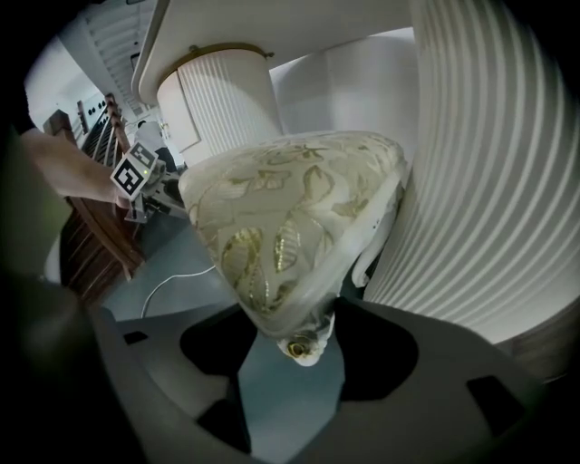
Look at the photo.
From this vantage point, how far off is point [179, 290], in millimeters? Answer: 493 mm.
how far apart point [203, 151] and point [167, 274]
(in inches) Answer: 26.9 in.
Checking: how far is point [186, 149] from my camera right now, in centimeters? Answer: 25.0 cm.
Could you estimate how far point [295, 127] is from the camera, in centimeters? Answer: 48.3 cm.
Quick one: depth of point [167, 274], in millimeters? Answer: 560 mm.
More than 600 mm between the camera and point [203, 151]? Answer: No.
